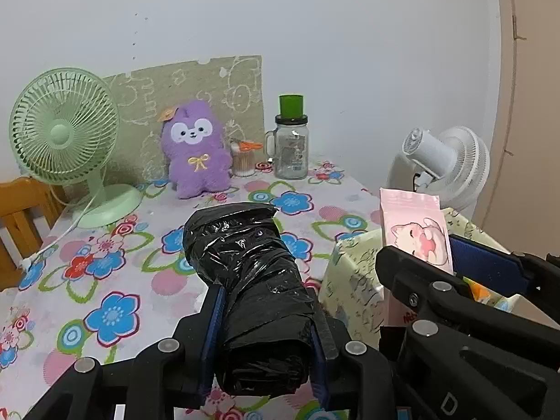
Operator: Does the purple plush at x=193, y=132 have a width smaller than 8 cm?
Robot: No.
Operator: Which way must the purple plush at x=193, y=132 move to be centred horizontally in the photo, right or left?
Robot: Right.
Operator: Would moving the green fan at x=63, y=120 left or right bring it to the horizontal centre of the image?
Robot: Right.
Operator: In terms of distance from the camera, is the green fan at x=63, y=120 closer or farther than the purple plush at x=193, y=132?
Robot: Closer.
